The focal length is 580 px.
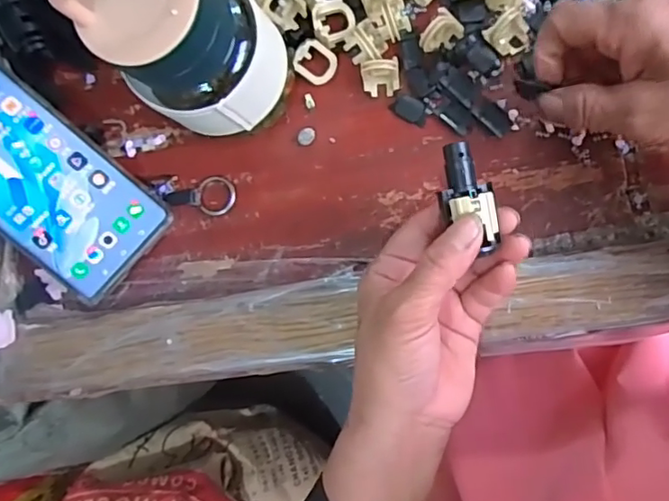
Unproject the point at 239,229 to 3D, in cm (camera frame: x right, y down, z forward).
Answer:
(-5.6, -1.2, 36.8)

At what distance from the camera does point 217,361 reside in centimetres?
35.1

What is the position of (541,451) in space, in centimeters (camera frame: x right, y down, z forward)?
(13.4, 13.1, 35.4)

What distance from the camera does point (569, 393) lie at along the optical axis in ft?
1.206

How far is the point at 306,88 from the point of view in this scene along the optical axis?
14.17 inches

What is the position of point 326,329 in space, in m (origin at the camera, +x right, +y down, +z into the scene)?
(-0.003, 0.046, 0.335)

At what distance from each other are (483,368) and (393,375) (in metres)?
0.184

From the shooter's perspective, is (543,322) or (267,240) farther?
(267,240)

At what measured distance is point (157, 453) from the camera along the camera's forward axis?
83.2 cm

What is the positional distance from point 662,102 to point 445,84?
0.133 meters

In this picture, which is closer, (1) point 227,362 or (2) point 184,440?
(1) point 227,362

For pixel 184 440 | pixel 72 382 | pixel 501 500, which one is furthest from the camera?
pixel 184 440

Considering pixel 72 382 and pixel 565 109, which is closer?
pixel 565 109

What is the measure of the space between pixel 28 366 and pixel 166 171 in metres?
0.146

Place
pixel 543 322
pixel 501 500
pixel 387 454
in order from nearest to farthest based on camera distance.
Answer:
1. pixel 387 454
2. pixel 543 322
3. pixel 501 500

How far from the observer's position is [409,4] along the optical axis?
344mm

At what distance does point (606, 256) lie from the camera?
29.4cm

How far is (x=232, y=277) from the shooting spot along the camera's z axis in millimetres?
368

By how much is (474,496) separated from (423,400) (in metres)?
0.141

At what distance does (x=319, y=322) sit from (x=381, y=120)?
0.126 m

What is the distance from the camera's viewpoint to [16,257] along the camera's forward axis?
0.392 meters

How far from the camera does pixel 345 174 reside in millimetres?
352

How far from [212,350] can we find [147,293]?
2.49 inches
